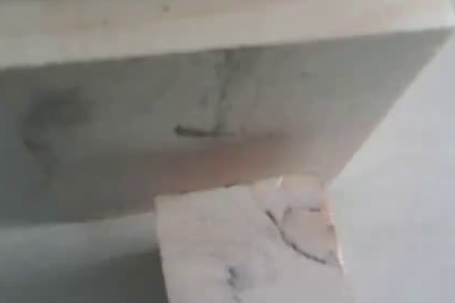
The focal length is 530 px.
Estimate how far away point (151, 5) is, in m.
0.087
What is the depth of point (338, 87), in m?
0.108
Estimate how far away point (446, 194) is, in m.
0.173
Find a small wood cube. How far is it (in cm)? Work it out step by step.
Location: (255, 278)
Opposite edges: (167, 286), (339, 256)
Size in the image = √((339 − 167)² + (286 − 256)²) = 175 px
True size ≈ 3.6 cm
Distance = focal length × true size / size in the image = 530 × 3.6 / 175 = 10.9 cm
